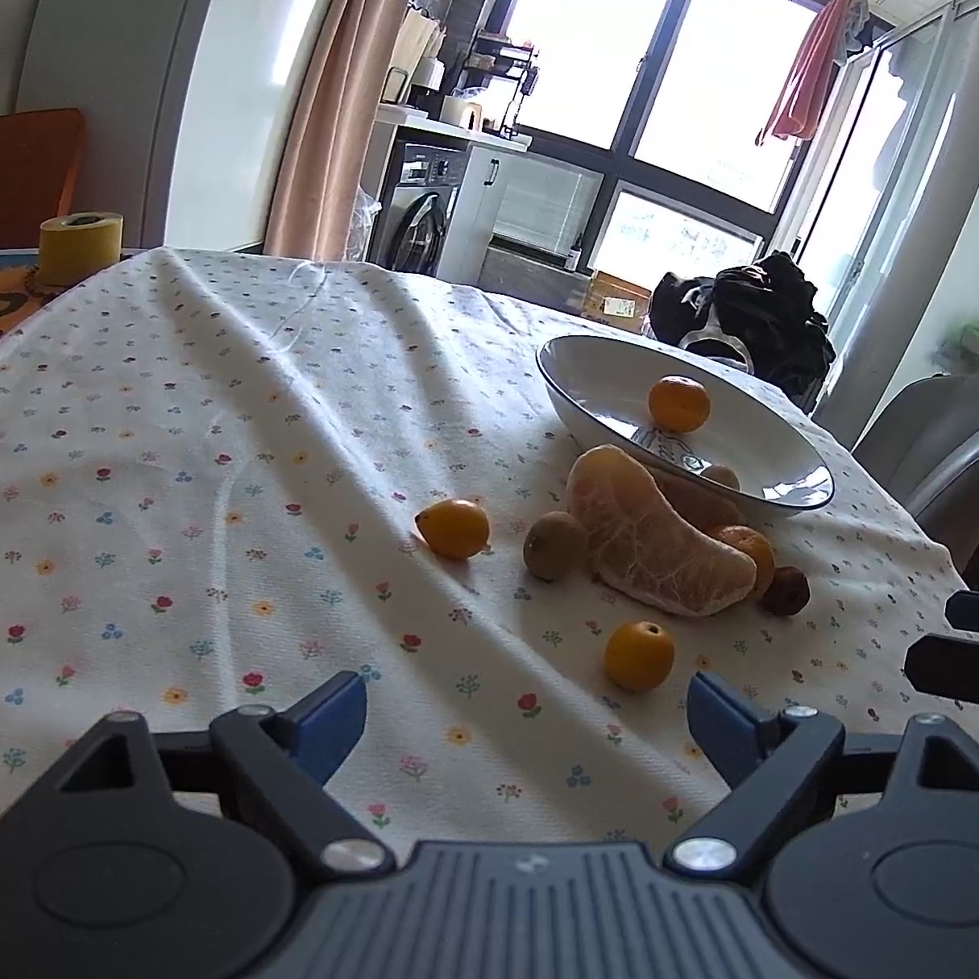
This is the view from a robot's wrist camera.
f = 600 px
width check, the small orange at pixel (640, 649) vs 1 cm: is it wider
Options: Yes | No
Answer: Yes
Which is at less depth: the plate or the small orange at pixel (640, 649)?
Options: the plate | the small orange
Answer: the small orange
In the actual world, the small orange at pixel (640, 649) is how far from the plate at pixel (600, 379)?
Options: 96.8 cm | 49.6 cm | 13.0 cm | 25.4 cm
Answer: 25.4 cm
